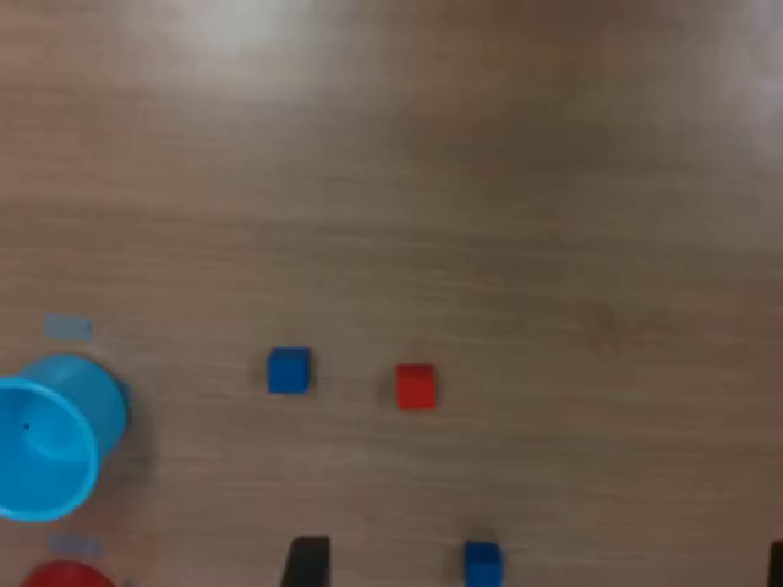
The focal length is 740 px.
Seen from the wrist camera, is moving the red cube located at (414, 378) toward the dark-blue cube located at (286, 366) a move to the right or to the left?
Left.
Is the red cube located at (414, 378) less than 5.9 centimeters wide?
Yes.
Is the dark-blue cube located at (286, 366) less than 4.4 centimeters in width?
Yes.
